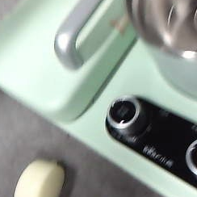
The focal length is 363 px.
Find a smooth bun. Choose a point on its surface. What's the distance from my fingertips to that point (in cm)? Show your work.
Where the fingertips would meet: pixel (78, 177), depth ≈ 12.3 cm
Smooth bun: pixel (38, 190), depth ≈ 38.4 cm
Forward = object depth − fingertip depth = 38.4 − 12.3 = 26.1 cm
Right of the fingertips ≈ -4.0 cm
Down from the fingertips ≈ 7.7 cm
Distance = √(forward² + right² + down²) = √(26.1² + (-4.0)² + 7.7²) = 27.5 cm
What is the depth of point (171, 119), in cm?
33.3
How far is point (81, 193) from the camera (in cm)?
40.4
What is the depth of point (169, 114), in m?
0.34
